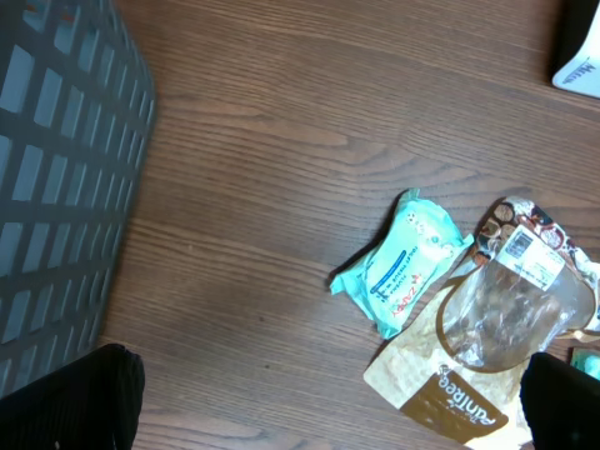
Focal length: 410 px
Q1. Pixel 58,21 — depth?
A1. I'd estimate 18.9 cm.

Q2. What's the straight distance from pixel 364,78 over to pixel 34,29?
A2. They're about 28.0 cm apart.

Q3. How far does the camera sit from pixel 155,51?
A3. Approximately 38.9 cm.

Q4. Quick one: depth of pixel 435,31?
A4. Looks like 38.7 cm.

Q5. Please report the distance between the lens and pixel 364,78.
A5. 38.7 cm.

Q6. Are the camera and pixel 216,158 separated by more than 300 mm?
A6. yes

